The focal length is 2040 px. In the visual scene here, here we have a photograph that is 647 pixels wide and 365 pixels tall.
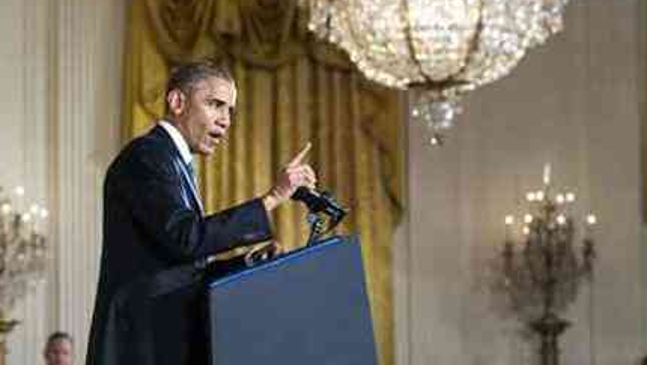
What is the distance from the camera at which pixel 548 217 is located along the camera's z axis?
15038 millimetres

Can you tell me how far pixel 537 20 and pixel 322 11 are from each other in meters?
1.24

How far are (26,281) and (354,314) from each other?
33.3 feet

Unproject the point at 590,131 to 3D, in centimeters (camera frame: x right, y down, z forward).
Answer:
(201, -38, 1537)

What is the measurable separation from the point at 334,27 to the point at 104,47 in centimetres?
318

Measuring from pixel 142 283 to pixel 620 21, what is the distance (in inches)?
447

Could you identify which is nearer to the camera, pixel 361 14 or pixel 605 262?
pixel 361 14

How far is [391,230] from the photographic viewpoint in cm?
1512

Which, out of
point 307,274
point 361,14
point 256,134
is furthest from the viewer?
point 256,134

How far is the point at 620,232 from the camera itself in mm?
15339

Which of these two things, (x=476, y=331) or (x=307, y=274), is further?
(x=476, y=331)

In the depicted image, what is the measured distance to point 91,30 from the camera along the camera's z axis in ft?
47.5

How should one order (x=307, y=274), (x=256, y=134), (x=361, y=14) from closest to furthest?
(x=307, y=274), (x=361, y=14), (x=256, y=134)

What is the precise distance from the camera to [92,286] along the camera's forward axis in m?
14.4

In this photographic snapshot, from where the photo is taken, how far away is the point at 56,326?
1428cm

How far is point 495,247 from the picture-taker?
15.1m

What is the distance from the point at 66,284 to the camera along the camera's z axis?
14.3m

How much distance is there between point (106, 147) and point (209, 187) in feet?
2.61

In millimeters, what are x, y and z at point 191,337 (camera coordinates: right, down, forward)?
(-286, 336, 4418)

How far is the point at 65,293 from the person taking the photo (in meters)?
14.3

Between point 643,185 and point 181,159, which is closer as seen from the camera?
point 181,159

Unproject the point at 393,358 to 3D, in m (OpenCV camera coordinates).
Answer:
(0.51, 1.29, 15.01)

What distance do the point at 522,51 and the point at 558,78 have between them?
11.7ft
